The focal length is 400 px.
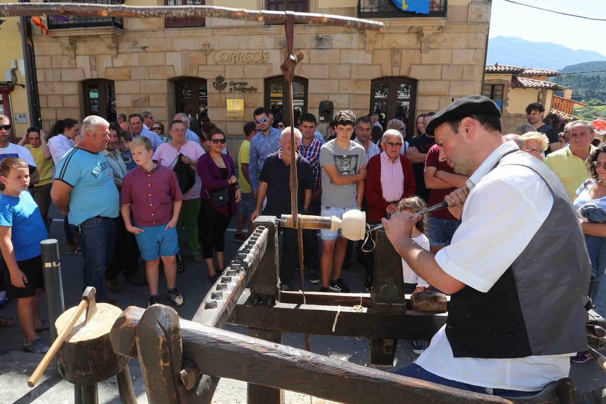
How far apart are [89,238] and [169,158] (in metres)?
1.58

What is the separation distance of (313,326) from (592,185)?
116 inches

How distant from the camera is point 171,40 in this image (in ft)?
36.4

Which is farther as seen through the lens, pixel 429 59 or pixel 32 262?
pixel 429 59

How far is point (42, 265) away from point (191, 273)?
79.9 inches

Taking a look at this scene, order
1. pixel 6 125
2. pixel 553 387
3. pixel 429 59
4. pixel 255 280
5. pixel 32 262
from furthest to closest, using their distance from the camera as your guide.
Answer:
pixel 429 59 > pixel 6 125 > pixel 32 262 > pixel 255 280 > pixel 553 387

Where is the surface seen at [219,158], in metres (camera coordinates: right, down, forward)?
(-1.05, -0.54, 4.91)

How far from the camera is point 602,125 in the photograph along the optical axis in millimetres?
17255

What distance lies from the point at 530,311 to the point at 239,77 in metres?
10.8

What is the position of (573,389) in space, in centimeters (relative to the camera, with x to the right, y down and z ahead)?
(80, 55, 127)

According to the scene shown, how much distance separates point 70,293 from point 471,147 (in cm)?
434

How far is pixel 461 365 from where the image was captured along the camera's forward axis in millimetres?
1533

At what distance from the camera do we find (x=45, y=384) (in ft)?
9.78

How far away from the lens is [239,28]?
421 inches

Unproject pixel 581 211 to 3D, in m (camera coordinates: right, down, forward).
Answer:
(2.25, 0.07, 3.39)

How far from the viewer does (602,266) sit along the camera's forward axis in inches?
144

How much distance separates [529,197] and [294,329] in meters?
1.20

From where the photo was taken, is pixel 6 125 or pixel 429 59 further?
pixel 429 59

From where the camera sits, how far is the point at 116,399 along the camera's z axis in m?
2.87

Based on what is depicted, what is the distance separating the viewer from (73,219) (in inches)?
144

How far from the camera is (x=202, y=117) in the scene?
1169 cm

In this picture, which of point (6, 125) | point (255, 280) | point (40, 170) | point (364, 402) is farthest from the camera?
point (40, 170)

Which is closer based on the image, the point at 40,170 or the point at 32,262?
the point at 32,262
